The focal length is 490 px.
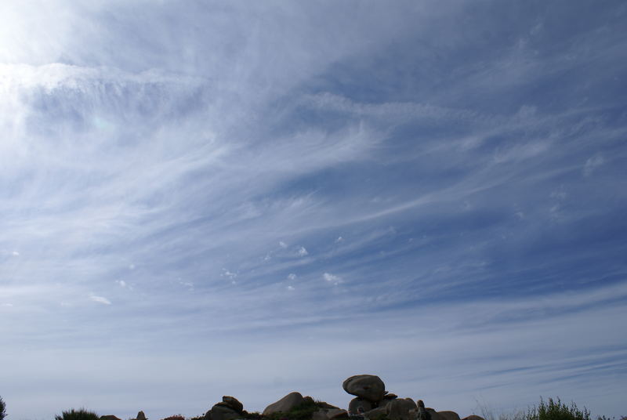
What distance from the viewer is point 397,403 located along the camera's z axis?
34.6 metres

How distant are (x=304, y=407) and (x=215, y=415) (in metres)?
6.84

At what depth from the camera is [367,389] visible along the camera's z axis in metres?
39.2

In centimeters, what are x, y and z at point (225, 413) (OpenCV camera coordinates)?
(-652, 1505, 3644)

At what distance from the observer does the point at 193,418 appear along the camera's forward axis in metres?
36.7

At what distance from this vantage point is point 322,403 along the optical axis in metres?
40.0

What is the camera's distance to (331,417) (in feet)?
113

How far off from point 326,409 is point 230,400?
744 centimetres

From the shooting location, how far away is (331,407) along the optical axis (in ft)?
128

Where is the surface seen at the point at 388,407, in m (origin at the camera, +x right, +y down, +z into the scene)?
(5.29, 13.94, 34.81)

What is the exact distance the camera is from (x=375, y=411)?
35.5 meters

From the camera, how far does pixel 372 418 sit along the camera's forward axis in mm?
34062

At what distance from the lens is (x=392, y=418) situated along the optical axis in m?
33.7

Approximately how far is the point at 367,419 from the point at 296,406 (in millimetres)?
7079

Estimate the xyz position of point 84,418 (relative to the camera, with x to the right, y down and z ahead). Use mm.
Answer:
(-15305, 13945, 32875)
